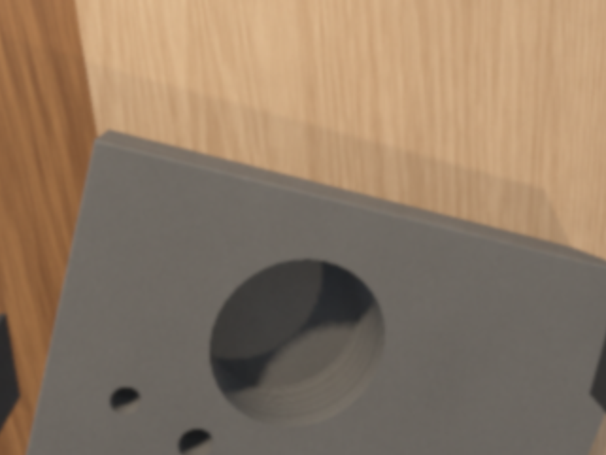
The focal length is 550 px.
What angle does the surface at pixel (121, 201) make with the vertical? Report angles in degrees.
approx. 90 degrees
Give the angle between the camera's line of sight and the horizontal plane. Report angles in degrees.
approx. 70 degrees
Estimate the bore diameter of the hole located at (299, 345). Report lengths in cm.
approx. 5.1 cm
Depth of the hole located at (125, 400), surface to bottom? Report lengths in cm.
approx. 0.9 cm
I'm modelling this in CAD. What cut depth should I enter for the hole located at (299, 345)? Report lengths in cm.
approx. 2.3 cm
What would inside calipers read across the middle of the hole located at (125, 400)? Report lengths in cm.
approx. 0.8 cm
